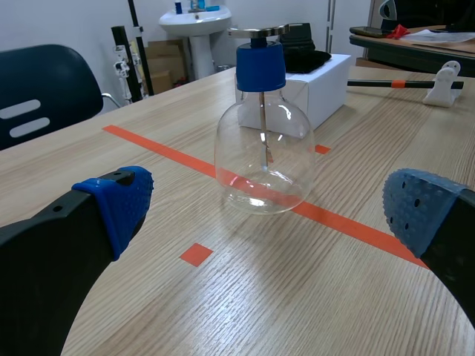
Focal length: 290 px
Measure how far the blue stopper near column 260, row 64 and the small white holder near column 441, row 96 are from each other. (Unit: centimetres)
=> Best guess: 37.9 cm.
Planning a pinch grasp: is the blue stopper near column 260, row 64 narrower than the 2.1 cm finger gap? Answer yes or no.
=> no
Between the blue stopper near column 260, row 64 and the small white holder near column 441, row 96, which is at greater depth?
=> The more distant is the small white holder.
